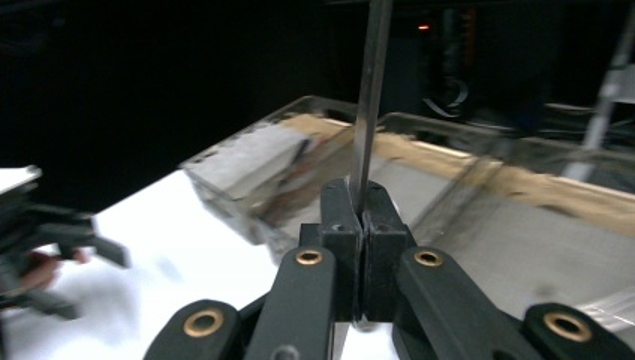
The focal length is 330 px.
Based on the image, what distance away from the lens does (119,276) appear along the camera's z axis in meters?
0.416

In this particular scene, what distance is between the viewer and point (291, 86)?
1202mm

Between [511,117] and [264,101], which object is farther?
[511,117]

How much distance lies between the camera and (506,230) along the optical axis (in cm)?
35.2

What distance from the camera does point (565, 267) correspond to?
0.305 meters

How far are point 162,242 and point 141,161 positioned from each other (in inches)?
15.75

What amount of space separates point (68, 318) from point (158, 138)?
59.5cm

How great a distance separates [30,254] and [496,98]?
176.6 cm

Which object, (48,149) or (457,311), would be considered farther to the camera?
(48,149)

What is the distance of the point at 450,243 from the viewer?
0.348m

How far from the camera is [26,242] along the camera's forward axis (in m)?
0.307

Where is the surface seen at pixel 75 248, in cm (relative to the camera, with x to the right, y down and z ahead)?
(-25.9, 7.3, 34.6)

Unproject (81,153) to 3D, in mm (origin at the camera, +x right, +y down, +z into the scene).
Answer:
(-491, -55, 674)

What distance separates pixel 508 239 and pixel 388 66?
1.205 metres

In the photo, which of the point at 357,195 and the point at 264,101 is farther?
the point at 264,101

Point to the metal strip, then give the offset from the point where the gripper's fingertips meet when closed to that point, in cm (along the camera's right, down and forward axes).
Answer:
(372, 90), offset (0.5, -2.8, -3.3)

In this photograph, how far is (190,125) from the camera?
870 mm

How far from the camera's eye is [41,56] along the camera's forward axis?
0.597 m
